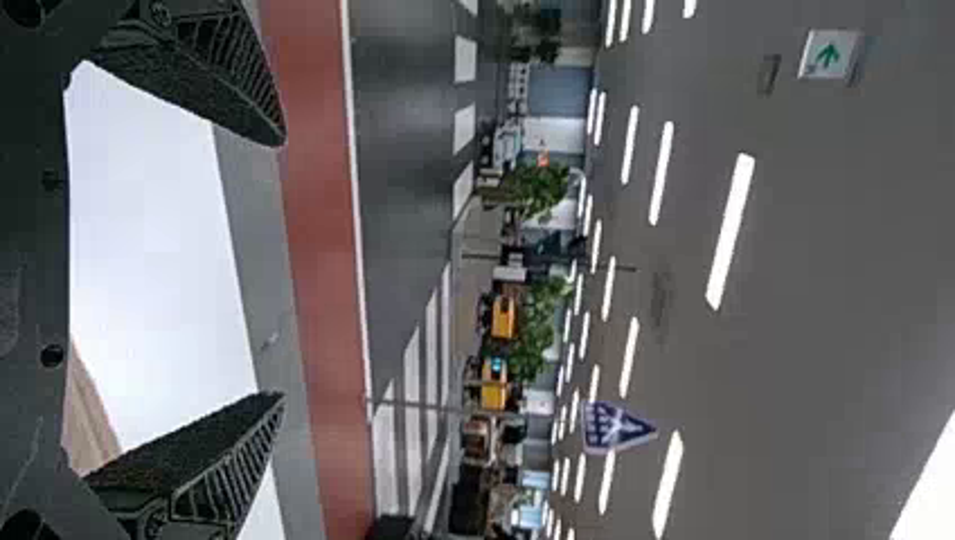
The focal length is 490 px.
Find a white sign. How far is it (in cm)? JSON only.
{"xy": [827, 52], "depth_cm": 245.4}
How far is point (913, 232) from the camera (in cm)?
205.2
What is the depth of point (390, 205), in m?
3.888
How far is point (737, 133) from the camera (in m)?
3.957
